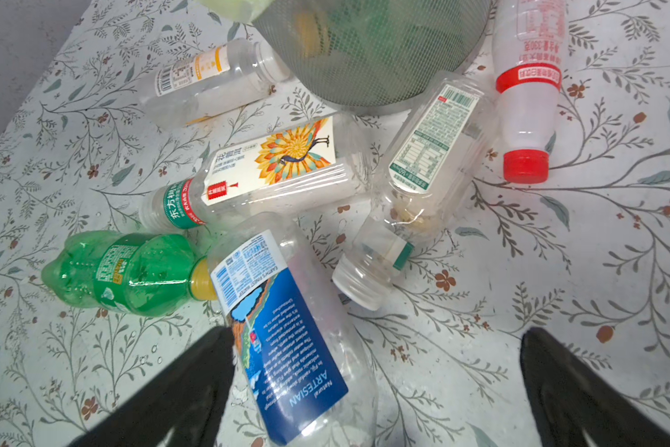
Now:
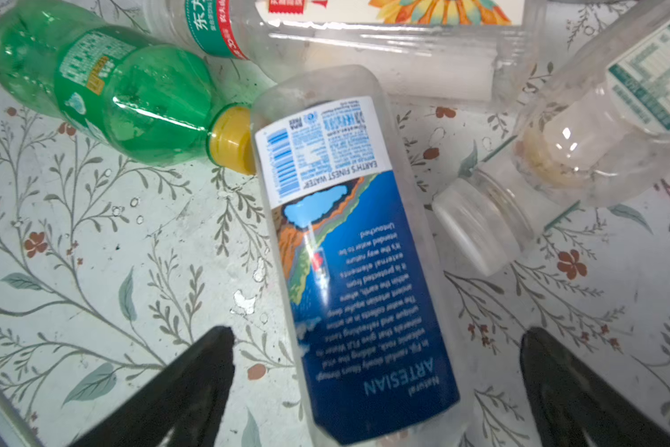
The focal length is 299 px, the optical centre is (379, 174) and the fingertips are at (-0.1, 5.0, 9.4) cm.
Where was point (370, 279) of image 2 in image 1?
[282, 336]
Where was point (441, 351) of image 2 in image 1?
[331, 364]
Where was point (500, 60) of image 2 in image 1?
[337, 181]
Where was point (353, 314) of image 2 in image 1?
[276, 360]
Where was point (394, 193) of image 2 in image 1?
[290, 280]
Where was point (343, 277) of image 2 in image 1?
[268, 341]
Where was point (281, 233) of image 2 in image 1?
[233, 328]
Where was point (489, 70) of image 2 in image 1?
[335, 187]
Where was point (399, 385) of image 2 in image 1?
[309, 393]
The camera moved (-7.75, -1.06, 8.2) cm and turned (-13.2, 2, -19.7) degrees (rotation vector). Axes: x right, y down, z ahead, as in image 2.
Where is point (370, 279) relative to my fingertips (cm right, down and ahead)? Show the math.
In image 1: (282, 336)
Lens distortion: small
Corrected for the turn = (282, 336) rotated by (13.2, -2, 19.7) degrees = (244, 219)
Parallax in x = 244 - 370 = -126 px
Pixels from centre = 244 - 379 = -135 px
Depth = (focal length · move right - pixels from centre · move ahead) / parallax = (299 · (-7.75) - (-135) · 8.2) / (-126) = (-2317.25 - (-1107)) / (-126) = -1210.25 / (-126) = 9.6 cm
Right of the camera ≈ -0.3 cm
Down from the camera ≈ 3.2 cm
From the fingertips = (right, down, depth) - fingertips = (-0.3, 3.2, 9.6) - (-0.1, 5.0, 9.4) = (-0.2, -1.8, 0.2) cm
Between the fingers? maybe
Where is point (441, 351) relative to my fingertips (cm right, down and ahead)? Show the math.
In image 1: (331, 364)
Lens distortion: small
Corrected for the turn = (331, 364) rotated by (13.2, -2, 19.7) degrees = (281, 255)
Parallax in x = 281 - 441 = -160 px
Pixels from centre = 281 - 379 = -98 px
Depth = (focal length · move right - pixels from centre · move ahead) / parallax = (299 · (-7.75) - (-98) · 8.2) / (-160) = (-2317.25 - (-803.6)) / (-160) = -1513.65 / (-160) = 9.5 cm
Right of the camera ≈ 2.0 cm
Down from the camera ≈ 5.3 cm
From the fingertips = (right, down, depth) - fingertips = (2.0, 5.3, 9.5) - (-0.1, 5.0, 9.4) = (2.1, 0.3, 0.1) cm
Between the fingers? maybe
